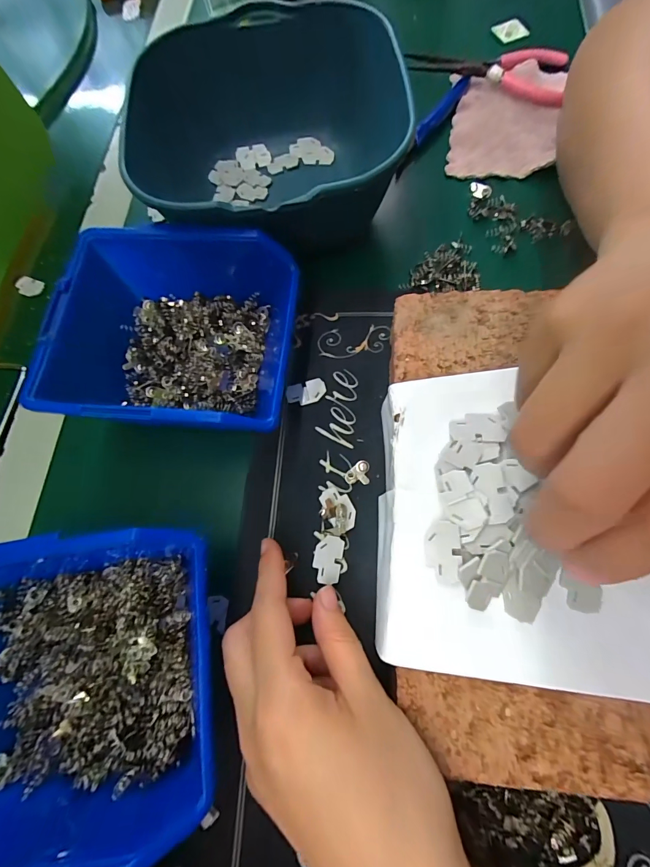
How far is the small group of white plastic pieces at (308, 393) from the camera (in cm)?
23.6
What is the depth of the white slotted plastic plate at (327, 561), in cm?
20.4
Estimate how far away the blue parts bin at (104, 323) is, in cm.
22.2
